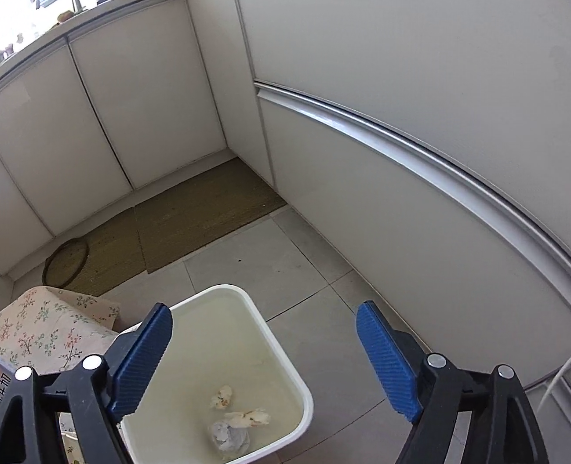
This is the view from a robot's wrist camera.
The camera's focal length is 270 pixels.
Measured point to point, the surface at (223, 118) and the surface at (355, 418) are 97.1 cm apart.
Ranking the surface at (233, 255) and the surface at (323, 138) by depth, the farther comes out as the surface at (233, 255).
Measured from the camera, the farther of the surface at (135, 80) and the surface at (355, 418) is the surface at (135, 80).
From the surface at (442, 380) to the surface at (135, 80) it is 98.3 cm.
